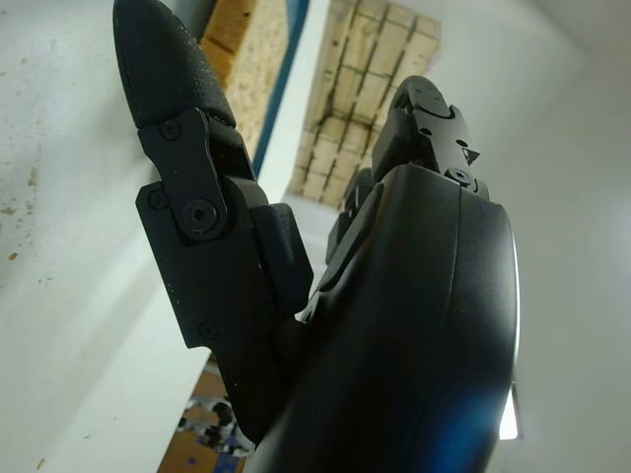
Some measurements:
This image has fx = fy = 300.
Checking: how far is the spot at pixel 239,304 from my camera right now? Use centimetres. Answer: Roughly 7.4 centimetres.
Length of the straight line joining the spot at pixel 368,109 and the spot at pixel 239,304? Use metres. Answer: approx 3.448 metres
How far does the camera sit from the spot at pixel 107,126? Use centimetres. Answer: It's 10.6 centimetres away.
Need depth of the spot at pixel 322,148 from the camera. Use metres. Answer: Roughly 3.424 metres.
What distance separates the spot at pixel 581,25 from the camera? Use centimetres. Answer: Its depth is about 260.2 centimetres.
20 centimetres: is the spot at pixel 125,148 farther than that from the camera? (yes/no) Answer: no
